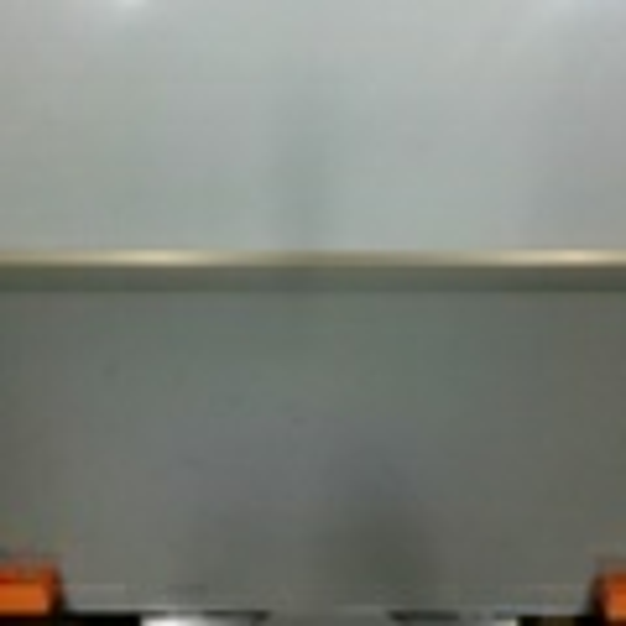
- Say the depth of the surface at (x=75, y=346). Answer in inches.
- The camera is 13.2 inches from the surface at (x=75, y=346).
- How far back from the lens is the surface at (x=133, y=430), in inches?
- 13.9 inches or so.
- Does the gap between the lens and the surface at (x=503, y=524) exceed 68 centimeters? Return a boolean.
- False
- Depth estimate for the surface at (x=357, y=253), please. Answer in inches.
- That's 12.2 inches.
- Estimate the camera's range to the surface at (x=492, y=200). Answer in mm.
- The camera is 302 millimeters from the surface at (x=492, y=200).
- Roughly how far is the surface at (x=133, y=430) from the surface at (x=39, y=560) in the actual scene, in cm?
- Looks like 8.8 centimeters.
